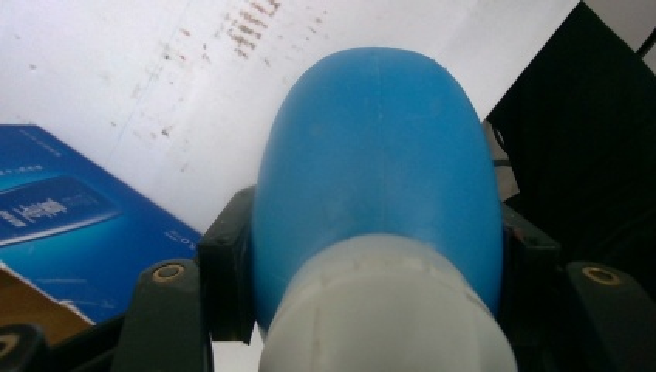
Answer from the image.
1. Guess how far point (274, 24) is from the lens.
About 33.8 cm
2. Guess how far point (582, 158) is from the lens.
About 47.7 cm
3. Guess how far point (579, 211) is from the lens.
About 48.9 cm
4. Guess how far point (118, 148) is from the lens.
About 37.4 cm
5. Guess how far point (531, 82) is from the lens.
About 46.3 cm
